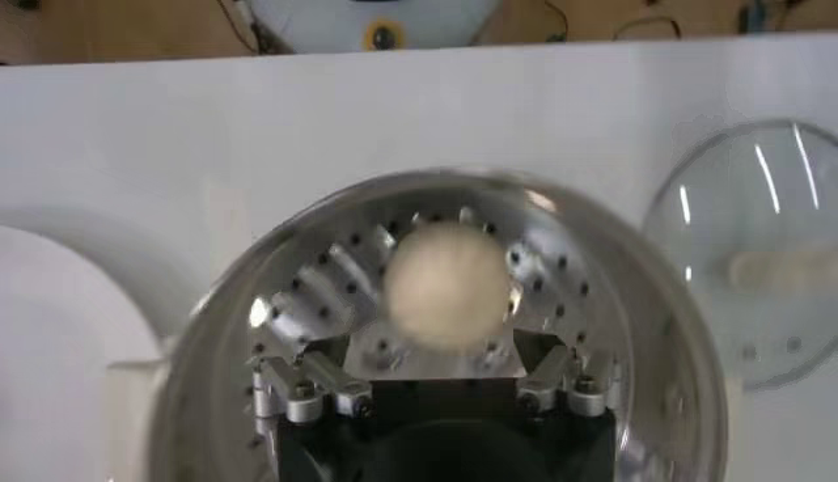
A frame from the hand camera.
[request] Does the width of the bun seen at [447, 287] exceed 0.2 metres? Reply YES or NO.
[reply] NO
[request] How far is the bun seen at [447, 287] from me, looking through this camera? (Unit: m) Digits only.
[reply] 0.236
